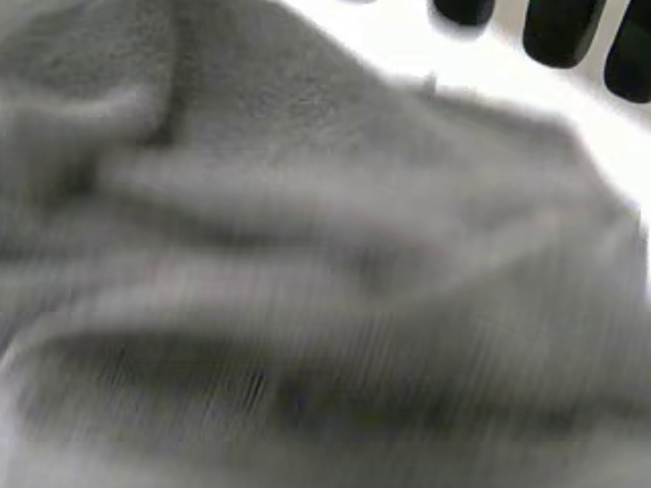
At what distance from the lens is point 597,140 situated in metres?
0.619

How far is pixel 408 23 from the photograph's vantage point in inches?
28.97

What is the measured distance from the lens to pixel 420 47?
678mm

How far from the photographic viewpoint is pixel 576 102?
2.289 ft
